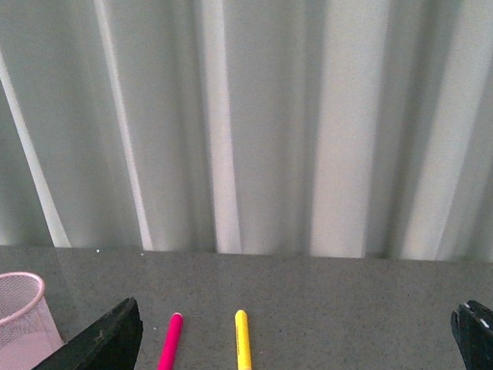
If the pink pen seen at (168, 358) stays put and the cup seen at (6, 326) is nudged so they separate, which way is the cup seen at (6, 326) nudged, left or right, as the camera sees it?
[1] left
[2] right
[1] left

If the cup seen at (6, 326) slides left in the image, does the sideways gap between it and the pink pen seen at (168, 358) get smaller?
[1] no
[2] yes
[1] no

